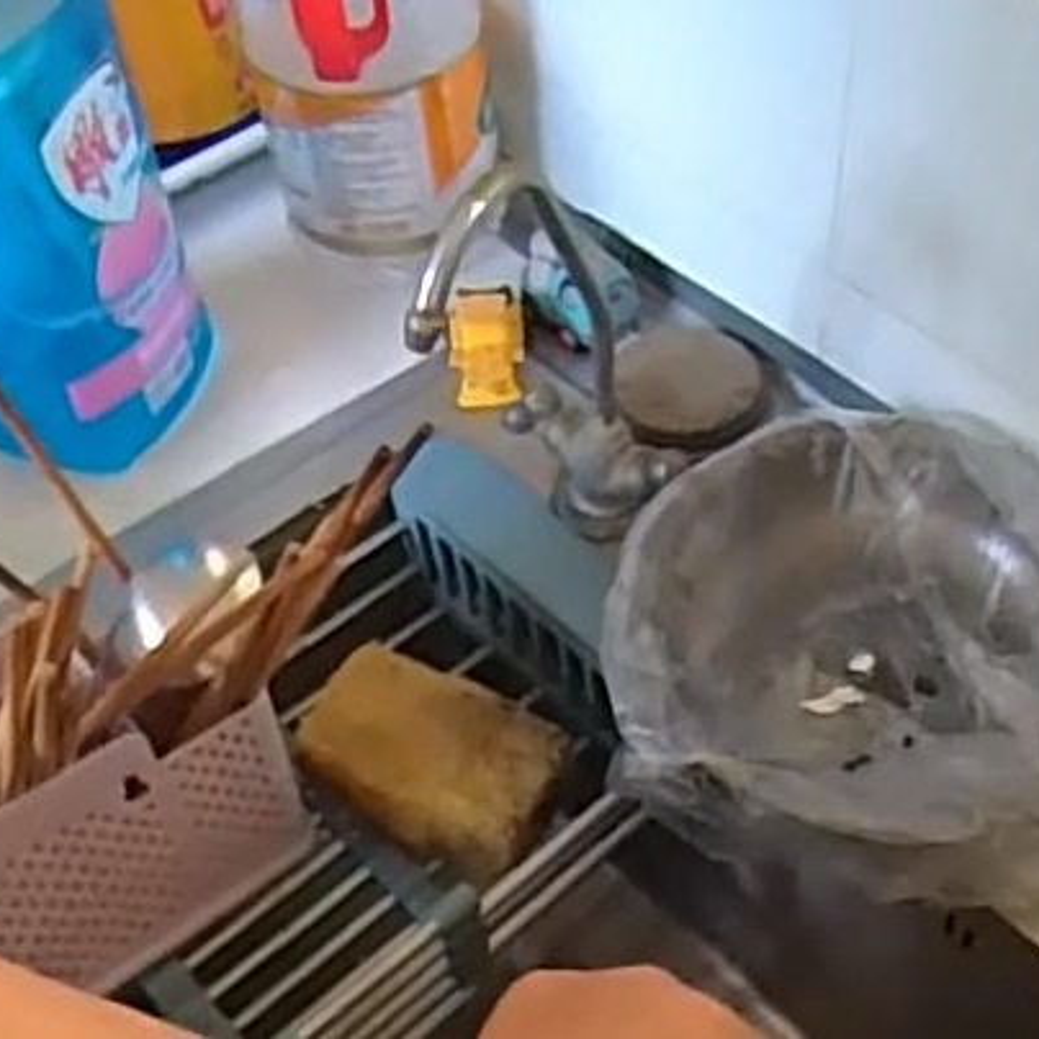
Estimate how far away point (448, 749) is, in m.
0.613
